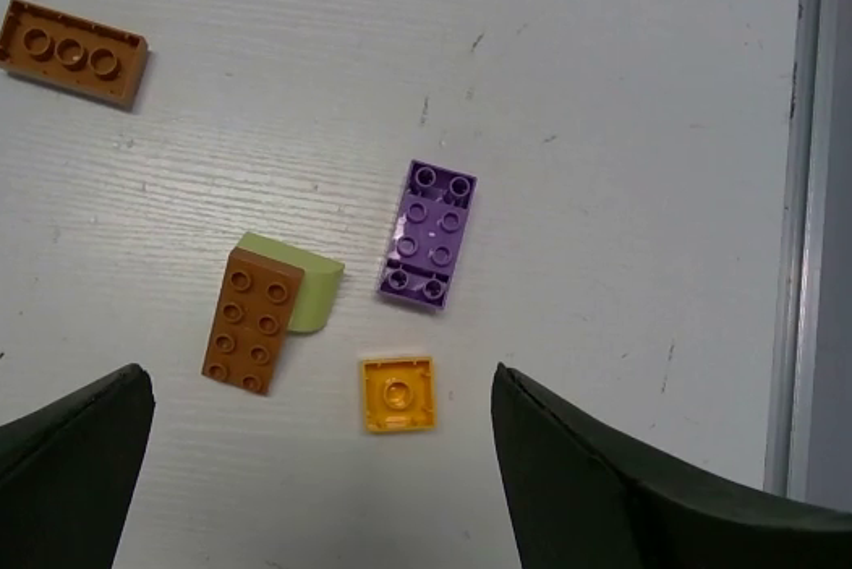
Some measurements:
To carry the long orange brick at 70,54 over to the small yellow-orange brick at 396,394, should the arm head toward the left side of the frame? no
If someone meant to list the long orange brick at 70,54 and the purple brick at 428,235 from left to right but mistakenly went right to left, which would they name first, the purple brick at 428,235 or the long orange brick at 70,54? the purple brick
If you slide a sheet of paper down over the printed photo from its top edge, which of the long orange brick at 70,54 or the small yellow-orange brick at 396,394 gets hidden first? the long orange brick
